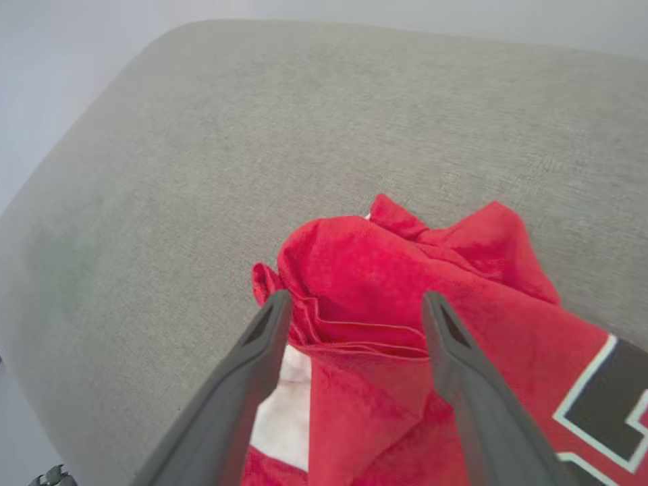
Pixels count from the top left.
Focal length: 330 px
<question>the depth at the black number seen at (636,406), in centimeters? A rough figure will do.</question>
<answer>11 centimeters</answer>
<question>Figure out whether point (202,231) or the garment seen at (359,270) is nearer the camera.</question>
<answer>the garment seen at (359,270)</answer>
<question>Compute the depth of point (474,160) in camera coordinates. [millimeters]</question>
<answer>216 millimeters</answer>
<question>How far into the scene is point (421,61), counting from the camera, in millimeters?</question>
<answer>285 millimeters</answer>
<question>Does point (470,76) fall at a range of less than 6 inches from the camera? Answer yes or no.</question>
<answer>no</answer>
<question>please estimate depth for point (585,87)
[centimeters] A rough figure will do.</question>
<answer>22 centimeters</answer>
